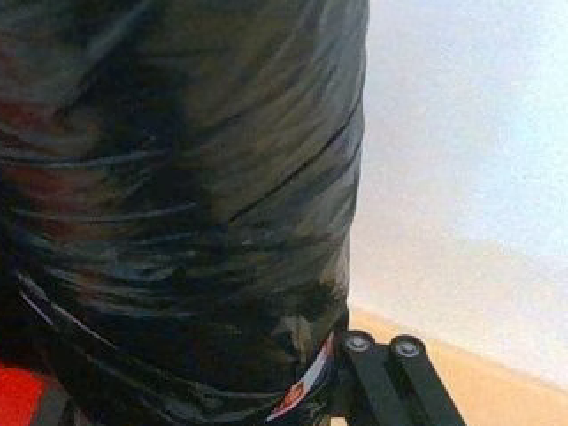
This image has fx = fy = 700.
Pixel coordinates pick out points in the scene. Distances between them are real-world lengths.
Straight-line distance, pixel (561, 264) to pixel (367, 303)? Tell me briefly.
About 6.4 cm.

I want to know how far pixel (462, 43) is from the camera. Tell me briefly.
15.4 cm.

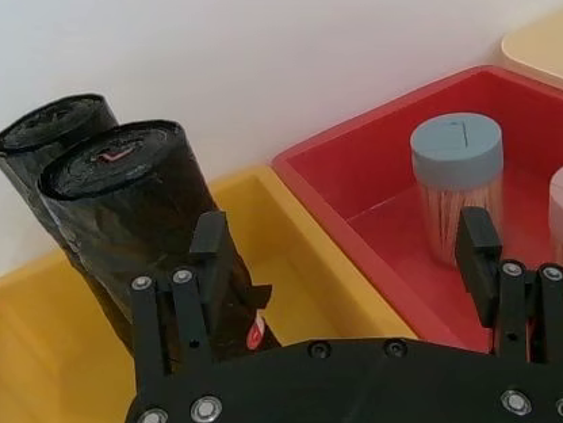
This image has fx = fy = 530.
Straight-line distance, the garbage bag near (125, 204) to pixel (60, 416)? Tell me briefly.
About 20.6 cm.

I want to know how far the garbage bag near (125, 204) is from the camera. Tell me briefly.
16.6 cm.

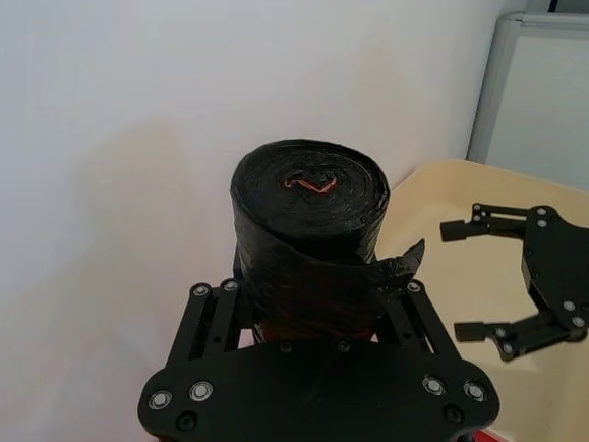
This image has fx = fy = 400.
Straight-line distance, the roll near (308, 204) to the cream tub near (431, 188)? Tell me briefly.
About 49.3 cm.

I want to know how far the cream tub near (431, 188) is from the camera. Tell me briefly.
57.2 cm.

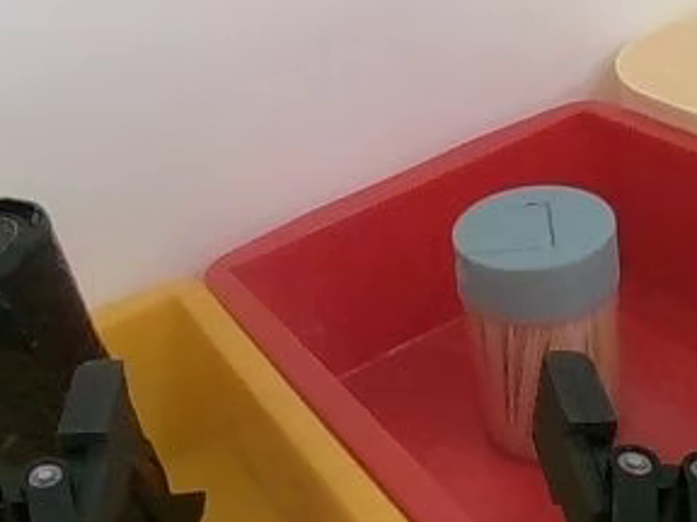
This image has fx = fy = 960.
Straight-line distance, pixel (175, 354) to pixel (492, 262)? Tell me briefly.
About 12.5 cm.

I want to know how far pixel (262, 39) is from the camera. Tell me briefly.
34.5 cm.

